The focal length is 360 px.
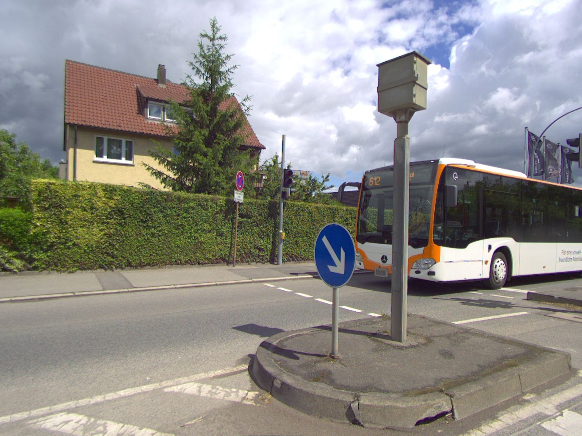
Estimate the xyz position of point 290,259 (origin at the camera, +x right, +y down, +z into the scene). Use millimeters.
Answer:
(-33, 1403, 12686)

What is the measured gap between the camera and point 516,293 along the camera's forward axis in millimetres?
8203

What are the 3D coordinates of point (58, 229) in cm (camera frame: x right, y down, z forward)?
(-573, 28, 850)

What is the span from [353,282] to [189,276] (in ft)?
13.5

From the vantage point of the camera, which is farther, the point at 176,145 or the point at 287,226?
the point at 176,145

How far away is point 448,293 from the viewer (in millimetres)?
8270

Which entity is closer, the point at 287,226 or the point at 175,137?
the point at 287,226

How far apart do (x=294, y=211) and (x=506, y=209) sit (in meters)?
7.24

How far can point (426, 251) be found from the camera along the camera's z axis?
26.5 feet

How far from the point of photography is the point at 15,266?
319 inches

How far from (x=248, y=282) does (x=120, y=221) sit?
3.80 metres

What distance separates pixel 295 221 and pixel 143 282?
608 cm

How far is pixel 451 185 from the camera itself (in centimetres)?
801

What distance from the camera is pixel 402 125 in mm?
4160

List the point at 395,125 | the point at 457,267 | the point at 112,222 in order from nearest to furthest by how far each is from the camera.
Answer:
the point at 395,125
the point at 457,267
the point at 112,222

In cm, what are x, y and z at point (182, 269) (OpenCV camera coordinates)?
(-301, 136, 975)

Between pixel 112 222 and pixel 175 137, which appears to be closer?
pixel 112 222

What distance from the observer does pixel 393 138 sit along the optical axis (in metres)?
4.13

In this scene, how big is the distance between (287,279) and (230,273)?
1.52 meters

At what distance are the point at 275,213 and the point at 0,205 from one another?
8008 mm

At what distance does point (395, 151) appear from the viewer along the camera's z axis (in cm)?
409

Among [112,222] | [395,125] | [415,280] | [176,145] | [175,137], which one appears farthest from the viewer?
[176,145]

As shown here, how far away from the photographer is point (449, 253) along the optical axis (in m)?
8.18
